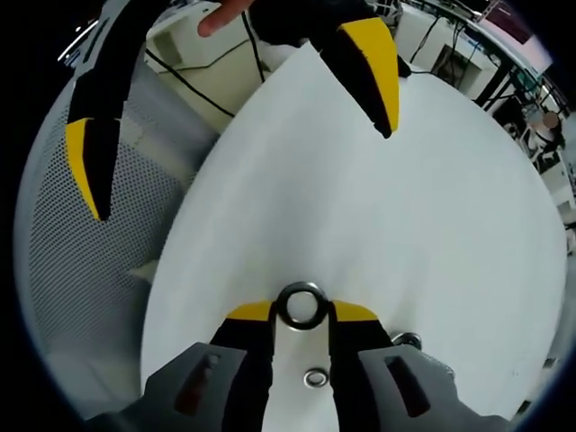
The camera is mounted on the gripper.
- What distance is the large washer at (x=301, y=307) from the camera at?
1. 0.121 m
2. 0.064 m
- 1. 0.121 m
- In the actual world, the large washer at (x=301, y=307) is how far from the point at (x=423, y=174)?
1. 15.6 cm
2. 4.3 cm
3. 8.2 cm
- 1. 15.6 cm
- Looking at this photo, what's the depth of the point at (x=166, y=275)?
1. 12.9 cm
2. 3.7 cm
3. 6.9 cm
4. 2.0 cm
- 1. 12.9 cm
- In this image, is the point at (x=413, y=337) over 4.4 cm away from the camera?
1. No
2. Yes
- 2. Yes
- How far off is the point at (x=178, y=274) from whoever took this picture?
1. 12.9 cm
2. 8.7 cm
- 1. 12.9 cm
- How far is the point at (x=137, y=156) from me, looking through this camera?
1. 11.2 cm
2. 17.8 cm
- 1. 11.2 cm
